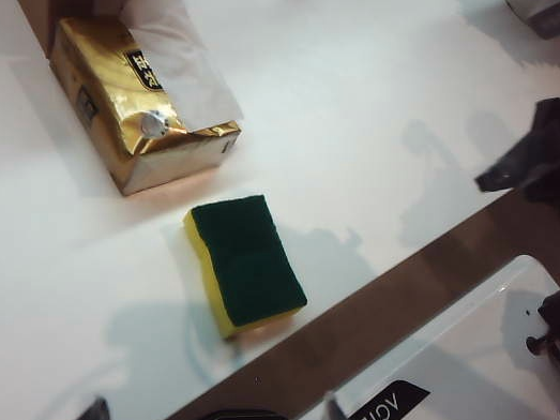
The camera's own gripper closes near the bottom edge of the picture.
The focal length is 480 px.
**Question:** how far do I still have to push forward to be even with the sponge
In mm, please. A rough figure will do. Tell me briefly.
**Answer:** Close to 239 mm.

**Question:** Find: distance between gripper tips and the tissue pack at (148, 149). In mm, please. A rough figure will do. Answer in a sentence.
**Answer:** It's 290 mm.

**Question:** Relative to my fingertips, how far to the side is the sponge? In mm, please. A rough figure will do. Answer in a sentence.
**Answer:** It's 1 mm to the right.

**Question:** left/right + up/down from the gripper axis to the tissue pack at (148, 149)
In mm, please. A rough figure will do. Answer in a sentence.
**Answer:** Move the gripper 78 mm to the left and 47 mm down.

